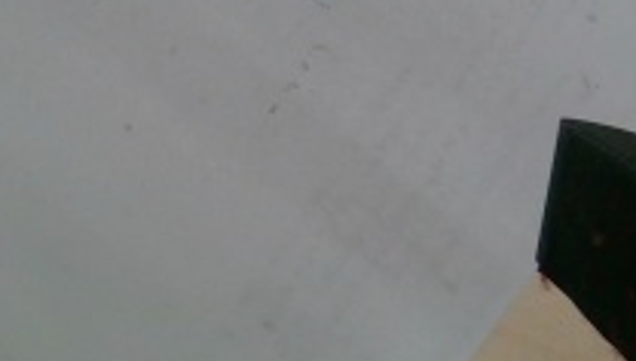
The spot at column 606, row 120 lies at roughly 278mm from the camera.
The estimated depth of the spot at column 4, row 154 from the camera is 246mm.
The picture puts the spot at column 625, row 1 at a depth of 279mm.
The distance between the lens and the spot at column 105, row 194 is 252mm.
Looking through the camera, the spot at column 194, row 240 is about 257mm away.
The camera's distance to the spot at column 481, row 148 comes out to 271mm.
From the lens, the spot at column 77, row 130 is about 250mm away.
